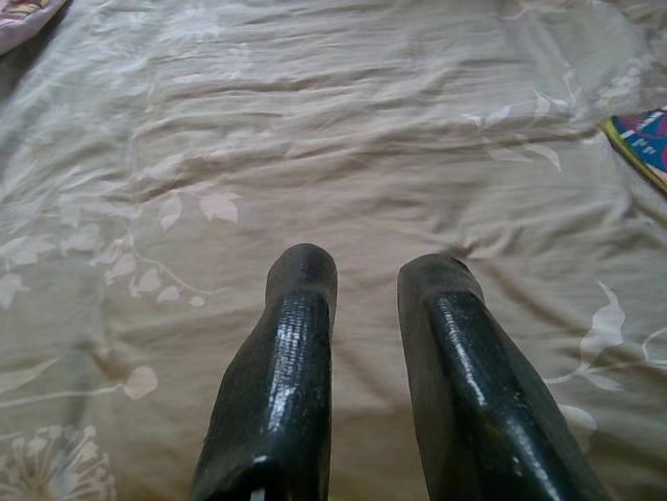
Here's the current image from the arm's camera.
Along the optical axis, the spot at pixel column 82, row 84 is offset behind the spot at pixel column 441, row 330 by thirty-eight centimetres.
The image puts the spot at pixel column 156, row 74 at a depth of forty-five centimetres.
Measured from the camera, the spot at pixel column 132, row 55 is forty-seven centimetres away.
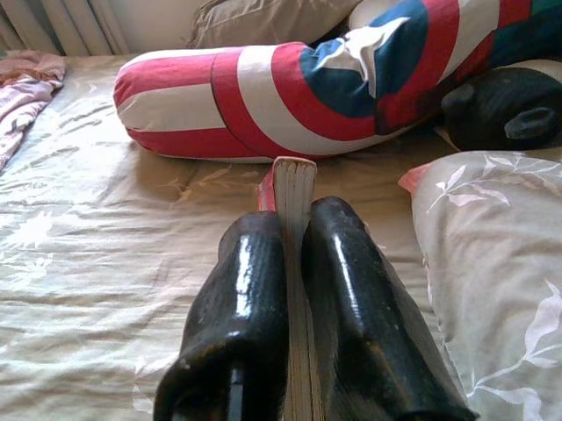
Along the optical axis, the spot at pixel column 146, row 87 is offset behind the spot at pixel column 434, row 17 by nine centimetres.
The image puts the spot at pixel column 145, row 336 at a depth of forty-three centimetres.
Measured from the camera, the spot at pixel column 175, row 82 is sixty-one centimetres away.
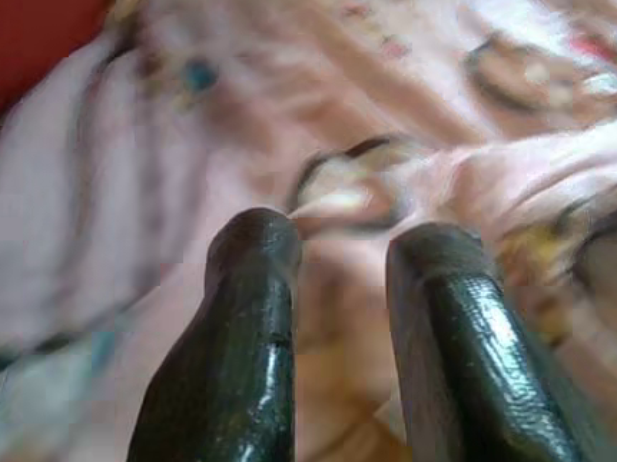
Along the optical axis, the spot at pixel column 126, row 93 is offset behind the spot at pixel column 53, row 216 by thirteen centimetres.
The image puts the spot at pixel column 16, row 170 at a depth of thirty-four centimetres.
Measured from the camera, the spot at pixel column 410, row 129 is fifty centimetres away.
